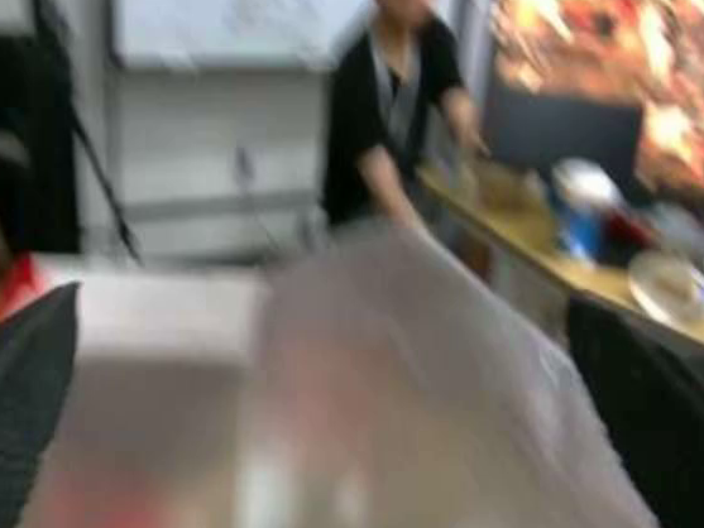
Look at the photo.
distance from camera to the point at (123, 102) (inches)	95.5
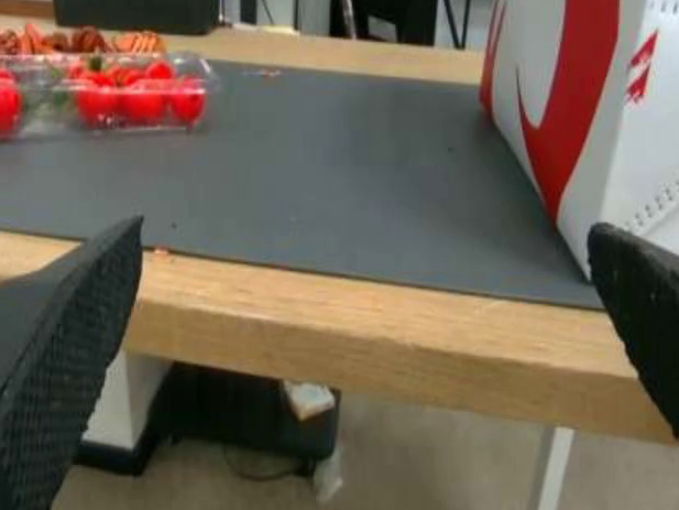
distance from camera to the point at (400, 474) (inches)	48.9
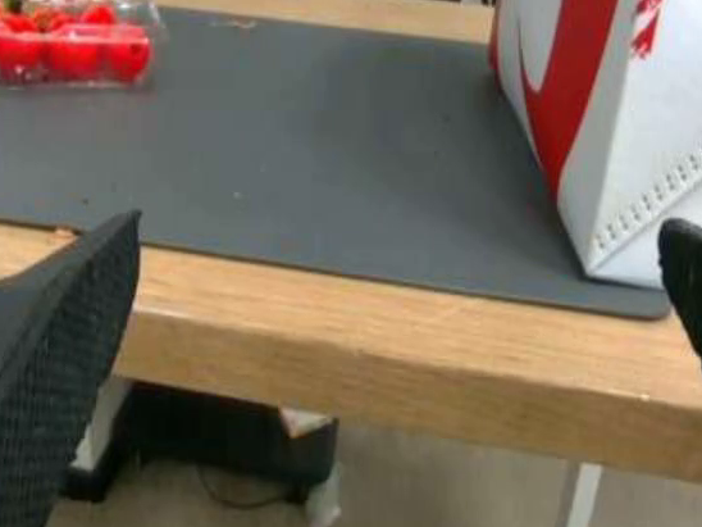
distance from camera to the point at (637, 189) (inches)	8.8
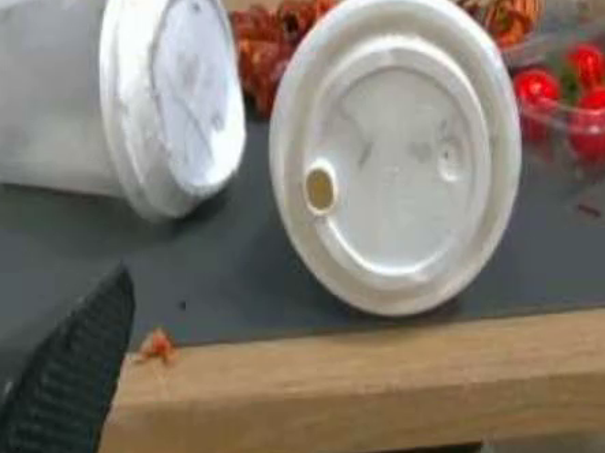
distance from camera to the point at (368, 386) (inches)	9.1
